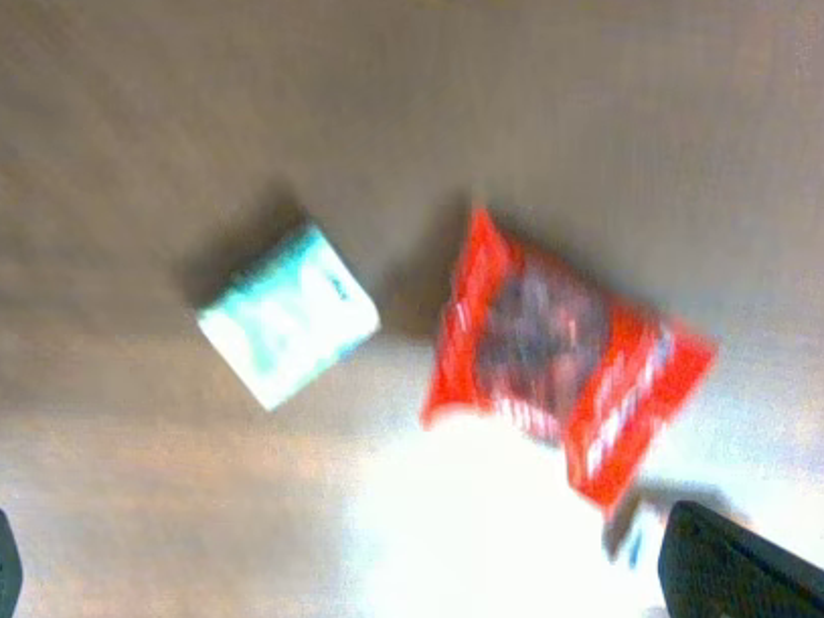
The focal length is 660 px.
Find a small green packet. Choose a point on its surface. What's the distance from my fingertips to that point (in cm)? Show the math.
Where the fingertips would meet: pixel (337, 544), depth ≈ 9.5 cm
Small green packet: pixel (290, 319), depth ≈ 31.8 cm
Ahead = object depth − fingertip depth = 31.8 − 9.5 = 22.3 cm
Right of the fingertips ≈ -2.5 cm
Down from the fingertips ≈ -3.0 cm
Straight-line distance = √(ahead² + right² + down²) = √(22.3² + (-2.5)² + (-3.0)²) = 22.6 cm
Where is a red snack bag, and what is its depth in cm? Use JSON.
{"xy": [559, 359], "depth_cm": 34.2}
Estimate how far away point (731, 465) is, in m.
0.423
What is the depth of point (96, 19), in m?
0.294
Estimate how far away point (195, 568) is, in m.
0.379
